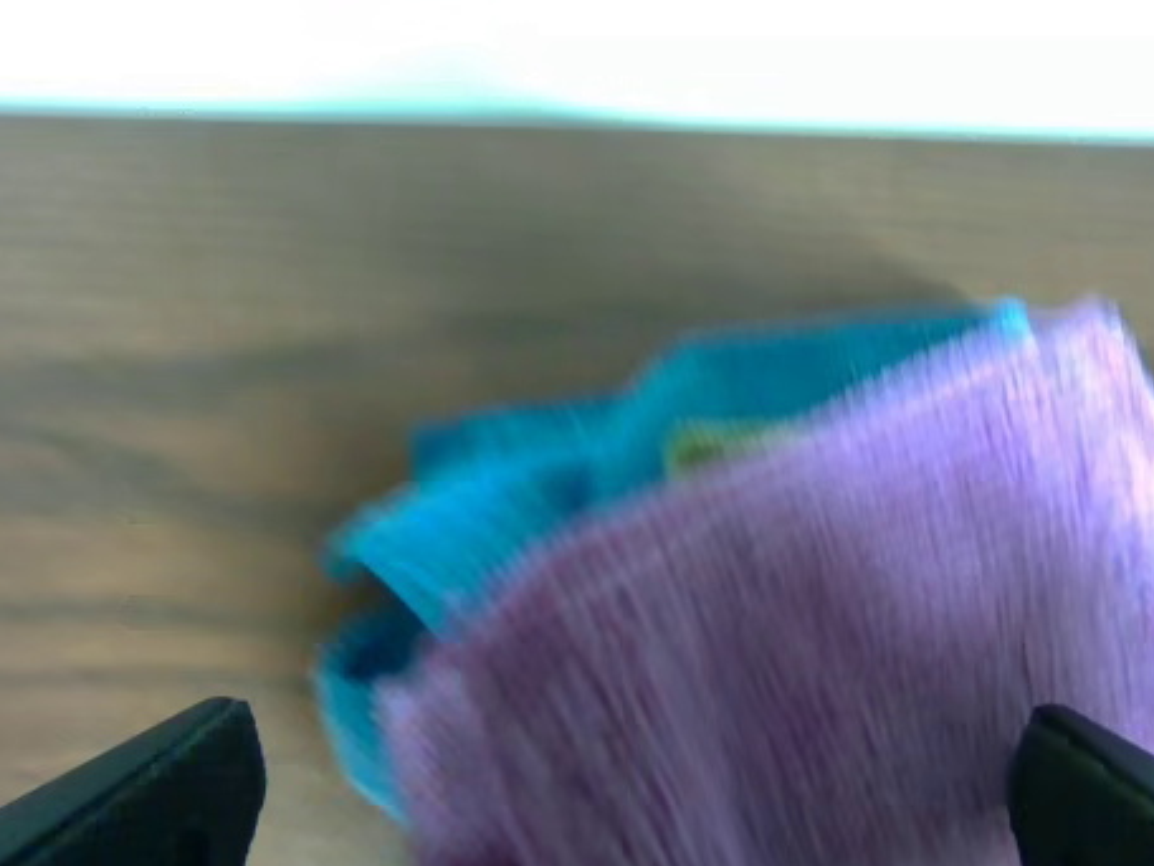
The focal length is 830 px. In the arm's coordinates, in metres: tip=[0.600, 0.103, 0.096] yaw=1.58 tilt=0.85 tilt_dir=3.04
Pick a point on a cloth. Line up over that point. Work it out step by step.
Cloth: at (980, 479)
Spot straight below the gripper: (614, 745)
Offset right in the picture ~ 0.053 m
Offset up in the picture ~ 0.037 m
Picture right, in the arm's axes = (cos(yaw), sin(yaw)) = (cos(1.58), sin(1.58)) = (-0.009, 1.000)
Picture up, in the arm's axes = (-sin(yaw), cos(yaw)) = (-1.000, -0.009)
Move = offset right * picture right + offset up * picture up = 0.053 * (-0.009, 1.000) + 0.037 * (-1.000, -0.009) = (-0.037, 0.053) m
Target = tip + move = (0.600, 0.103) + (-0.037, 0.053) = (0.563, 0.156) m
Length of the move = sqrt((-0.037)**2 + 0.053**2) = 0.065 m
Lined up to begin with (within 0.02 m)? 0.065 >= 0.02, so no
